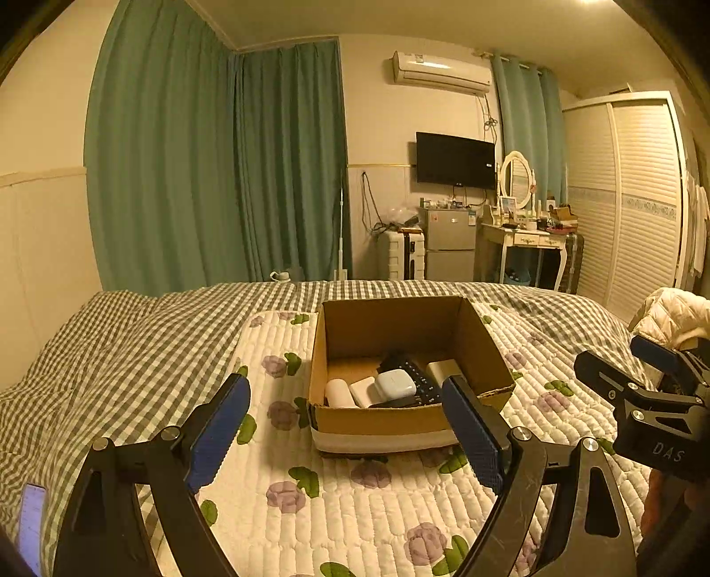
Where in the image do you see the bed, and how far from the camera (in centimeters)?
(133,342), 33.8 centimeters

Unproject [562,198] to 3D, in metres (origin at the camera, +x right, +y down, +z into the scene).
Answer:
(2.178, -1.061, 1.929)

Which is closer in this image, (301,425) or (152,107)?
(301,425)

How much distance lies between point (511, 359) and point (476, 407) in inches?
15.25

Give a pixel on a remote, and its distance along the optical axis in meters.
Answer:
(417, 377), 0.363 meters

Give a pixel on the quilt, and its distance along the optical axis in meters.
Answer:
[355,506], 0.224 meters

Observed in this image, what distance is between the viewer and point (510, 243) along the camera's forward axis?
176.2 cm

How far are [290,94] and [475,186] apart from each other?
1768 mm

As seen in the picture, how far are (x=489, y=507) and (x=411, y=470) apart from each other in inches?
4.21

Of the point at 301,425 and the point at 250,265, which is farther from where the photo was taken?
the point at 250,265

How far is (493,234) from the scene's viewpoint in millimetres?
1903

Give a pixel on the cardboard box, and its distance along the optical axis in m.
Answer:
(391, 424), 0.247 m

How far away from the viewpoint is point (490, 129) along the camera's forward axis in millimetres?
1825

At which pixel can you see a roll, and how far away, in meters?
[340,394], 0.342 meters

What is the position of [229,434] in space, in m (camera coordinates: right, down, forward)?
(-0.043, 0.049, 0.088)

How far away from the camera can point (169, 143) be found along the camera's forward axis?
1.02m

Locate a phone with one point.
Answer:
(31, 524)

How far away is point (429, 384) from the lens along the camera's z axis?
0.35 metres

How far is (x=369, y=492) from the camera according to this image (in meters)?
0.24

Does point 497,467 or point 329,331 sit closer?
point 497,467

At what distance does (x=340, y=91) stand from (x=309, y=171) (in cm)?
77.7

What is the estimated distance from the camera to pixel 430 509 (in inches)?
8.50

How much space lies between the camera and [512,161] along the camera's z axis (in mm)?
1839
